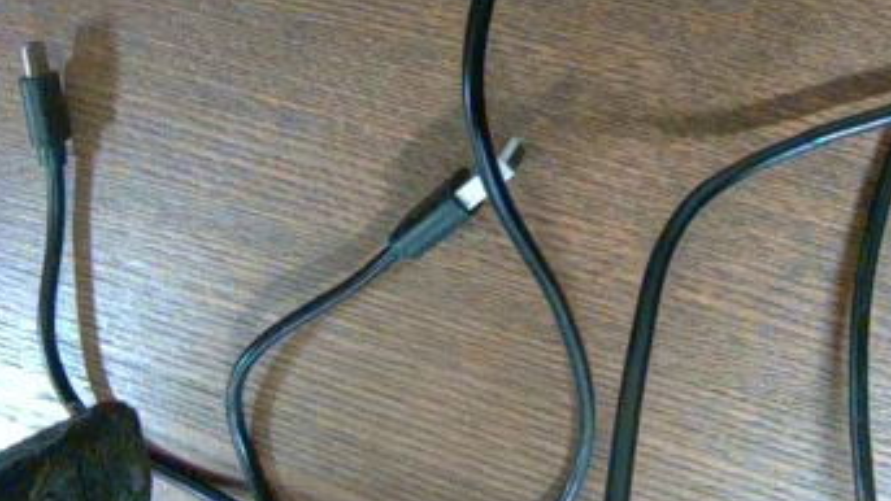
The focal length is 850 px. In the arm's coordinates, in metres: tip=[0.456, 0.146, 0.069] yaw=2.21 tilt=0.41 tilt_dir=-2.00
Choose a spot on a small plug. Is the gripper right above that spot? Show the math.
Small plug: at (42, 92)
Going straight down, the gripper lands at: (638, 294)
Error right in the picture ≈ -0.133 m
Error up in the picture ≈ 0.040 m
Picture right, in the arm's axes = (cos(yaw), sin(yaw)) = (cos(2.21), sin(2.21)) = (-0.597, 0.803)
Picture up, in the arm's axes = (-sin(yaw), cos(yaw)) = (-0.803, -0.597)
Move = error right × picture right + error up × picture up = -0.133 × (-0.597, 0.803) + 0.040 × (-0.803, -0.597) = (0.047, -0.131) m
New position = tip + move = (0.456, 0.146) + (0.047, -0.131) = (0.503, 0.015) m
Length of the move = √(0.047² + (-0.131)²) = 0.139 m
Lined up (within 0.02 m)? 0.139 ≥ 0.02, so no
